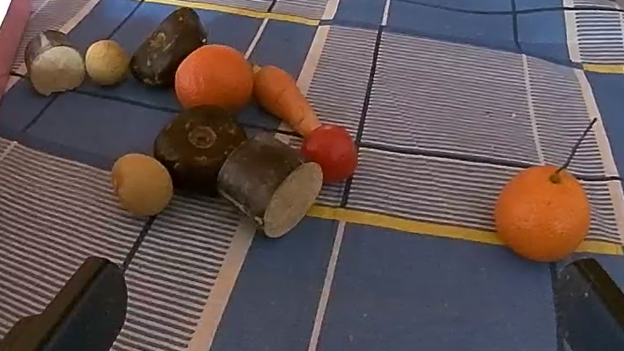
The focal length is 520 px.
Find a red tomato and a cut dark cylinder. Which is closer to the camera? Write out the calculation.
Red tomato: pixel (330, 147), depth ≈ 22.7 cm
Cut dark cylinder: pixel (268, 181), depth ≈ 19.3 cm
Compare the depths: 19.3 < 22.7
Closer: cut dark cylinder
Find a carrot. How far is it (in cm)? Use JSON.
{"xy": [277, 93], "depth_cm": 26.2}
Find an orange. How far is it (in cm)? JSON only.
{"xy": [542, 212], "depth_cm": 19.1}
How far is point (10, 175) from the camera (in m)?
0.22
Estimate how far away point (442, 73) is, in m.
0.31
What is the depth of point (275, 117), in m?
0.27
